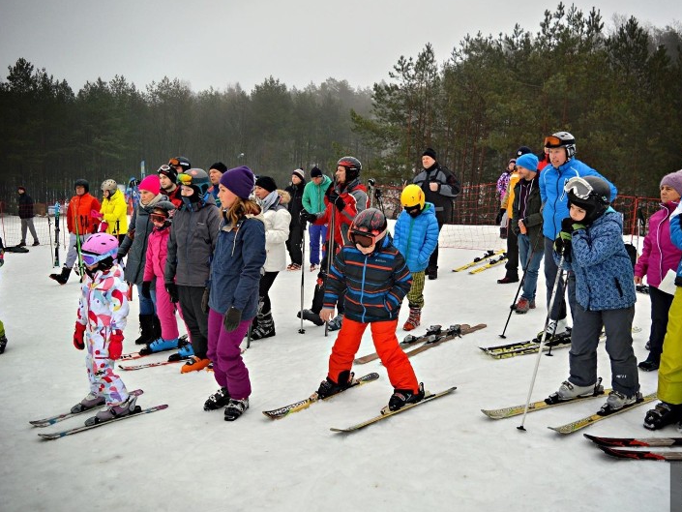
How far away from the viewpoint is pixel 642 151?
21472 millimetres

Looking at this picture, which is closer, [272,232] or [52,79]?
[272,232]

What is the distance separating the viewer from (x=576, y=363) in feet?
14.4

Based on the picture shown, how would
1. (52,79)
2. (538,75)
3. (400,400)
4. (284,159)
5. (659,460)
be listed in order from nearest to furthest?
(659,460), (400,400), (538,75), (52,79), (284,159)

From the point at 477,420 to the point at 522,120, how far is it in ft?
72.9

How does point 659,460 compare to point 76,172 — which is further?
point 76,172

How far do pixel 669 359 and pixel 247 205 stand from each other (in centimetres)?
357

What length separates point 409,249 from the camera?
659 cm

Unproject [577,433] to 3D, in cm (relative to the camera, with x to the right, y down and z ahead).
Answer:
(174, 130, 385)

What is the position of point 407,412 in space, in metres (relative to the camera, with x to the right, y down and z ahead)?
(0.56, 1.30, 4.42)

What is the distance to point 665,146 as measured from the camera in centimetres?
1936

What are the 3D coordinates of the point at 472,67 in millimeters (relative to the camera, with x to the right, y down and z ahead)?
(7029, -10069, 28104)

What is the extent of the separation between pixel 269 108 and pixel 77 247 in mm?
40680

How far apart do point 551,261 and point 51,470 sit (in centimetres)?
518

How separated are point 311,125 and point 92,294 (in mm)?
45981

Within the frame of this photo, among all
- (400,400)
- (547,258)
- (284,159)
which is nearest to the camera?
(400,400)

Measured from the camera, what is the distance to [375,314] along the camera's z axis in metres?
4.44

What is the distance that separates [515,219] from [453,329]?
2.22 m

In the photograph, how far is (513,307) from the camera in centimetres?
676

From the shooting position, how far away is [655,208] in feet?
65.9

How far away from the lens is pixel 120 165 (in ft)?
149

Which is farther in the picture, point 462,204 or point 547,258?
point 462,204

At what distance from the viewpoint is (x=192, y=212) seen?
19.0ft
